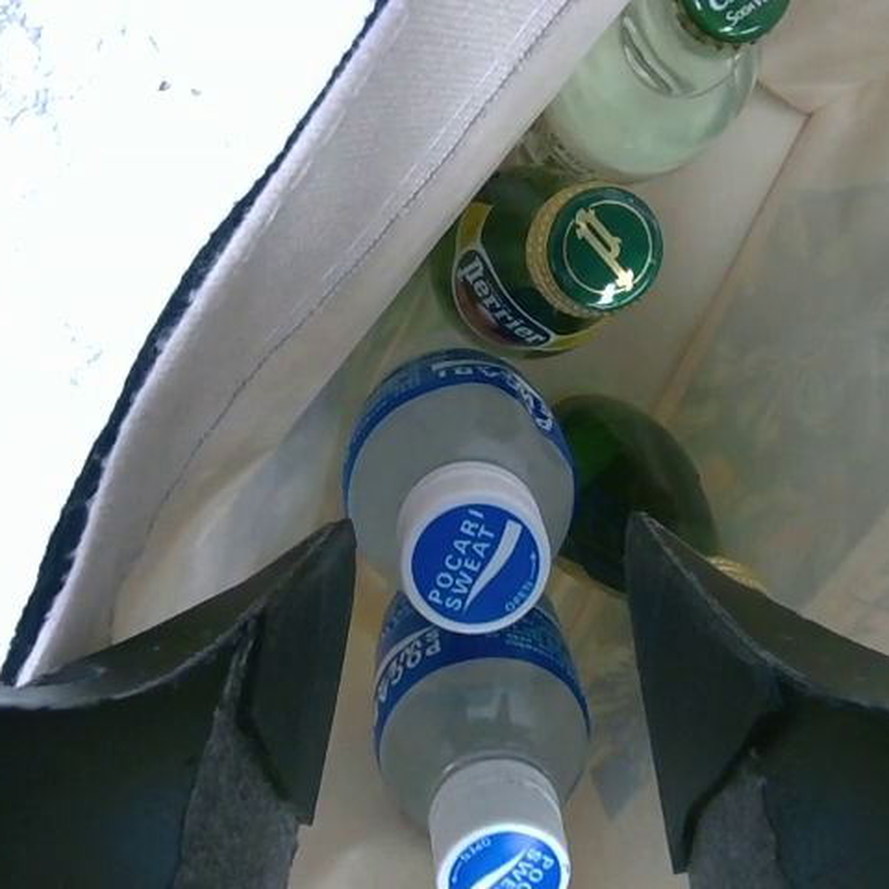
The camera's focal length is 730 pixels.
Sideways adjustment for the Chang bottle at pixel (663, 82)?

right 46 millimetres

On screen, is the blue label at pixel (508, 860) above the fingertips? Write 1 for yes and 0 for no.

0

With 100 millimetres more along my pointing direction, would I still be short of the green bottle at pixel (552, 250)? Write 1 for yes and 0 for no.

0

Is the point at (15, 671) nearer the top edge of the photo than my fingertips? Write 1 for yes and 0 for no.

0

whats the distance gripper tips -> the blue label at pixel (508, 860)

70 millimetres

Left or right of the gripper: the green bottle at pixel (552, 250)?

right

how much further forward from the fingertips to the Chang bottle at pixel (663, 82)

113 millimetres

